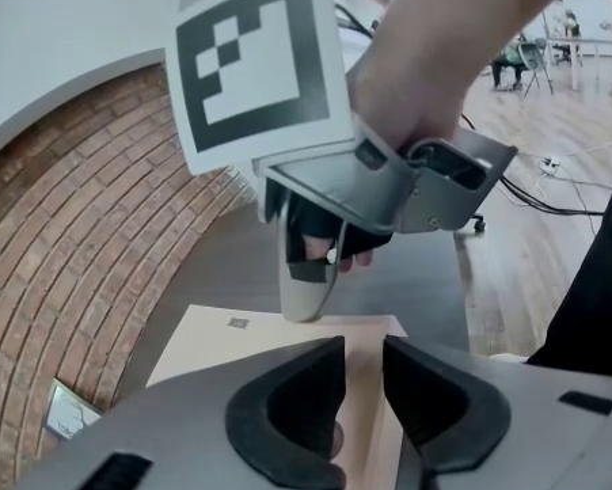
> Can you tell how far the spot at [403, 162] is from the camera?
7.6cm
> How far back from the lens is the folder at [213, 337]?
21.7cm
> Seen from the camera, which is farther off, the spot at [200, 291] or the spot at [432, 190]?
The spot at [200, 291]
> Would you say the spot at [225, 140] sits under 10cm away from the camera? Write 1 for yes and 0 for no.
1
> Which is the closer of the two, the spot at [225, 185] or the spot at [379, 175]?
The spot at [379, 175]
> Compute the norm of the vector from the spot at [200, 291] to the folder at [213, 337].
29.0cm
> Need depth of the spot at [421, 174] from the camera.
9.6cm
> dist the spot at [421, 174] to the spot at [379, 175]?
3.7cm
